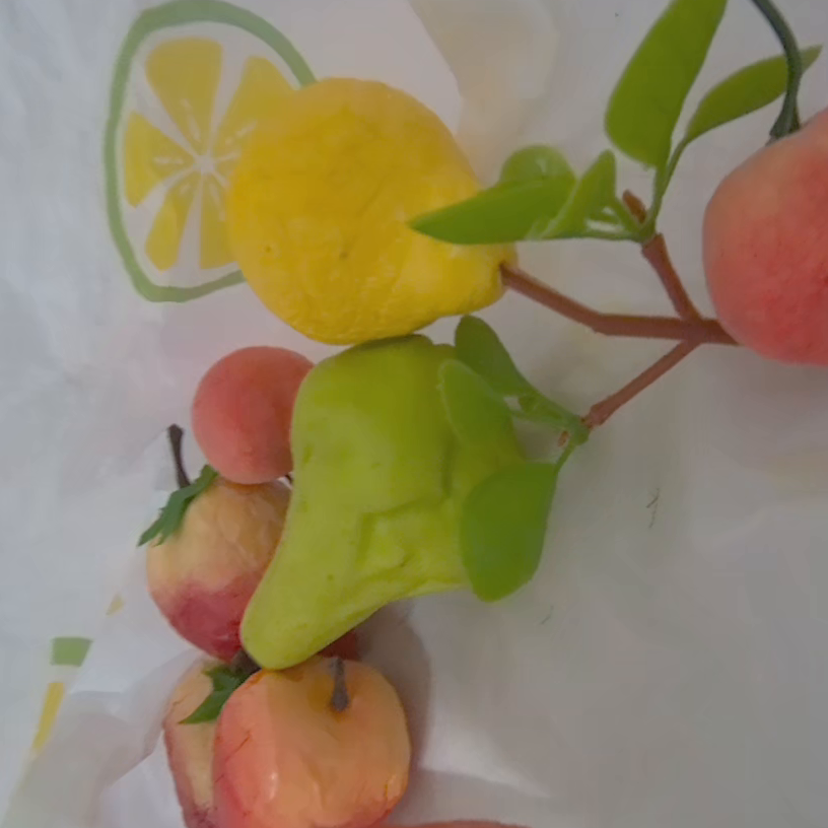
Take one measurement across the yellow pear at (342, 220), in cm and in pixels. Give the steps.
True span ≈ 4.8 cm
Endpoints: (240, 268), (469, 162)
Apparent span = √((469 - 240)² + (268 - 162)²) = 252 px
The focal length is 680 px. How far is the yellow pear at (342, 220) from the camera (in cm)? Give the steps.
Distance = focal length · true span / apparent span = 680 · 4.8 / 252 = 13.0 cm
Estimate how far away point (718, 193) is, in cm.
11.8
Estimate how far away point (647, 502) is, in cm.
15.1
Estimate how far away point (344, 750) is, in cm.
16.8
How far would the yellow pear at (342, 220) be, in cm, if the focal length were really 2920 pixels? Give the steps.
Distance = focal length · true span / apparent span = 2920 · 4.8 / 252 = 55.6 cm
